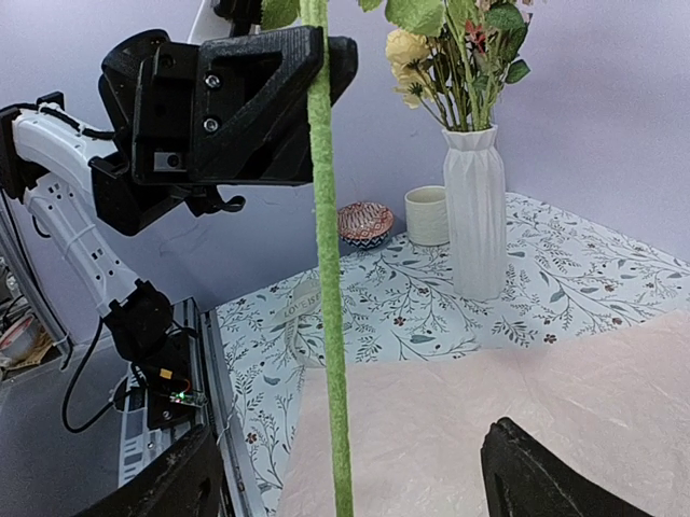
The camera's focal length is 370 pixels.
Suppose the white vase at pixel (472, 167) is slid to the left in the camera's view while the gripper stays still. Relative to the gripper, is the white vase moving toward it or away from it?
toward it
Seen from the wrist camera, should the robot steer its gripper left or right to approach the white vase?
right
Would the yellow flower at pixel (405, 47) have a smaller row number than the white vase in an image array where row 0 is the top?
yes
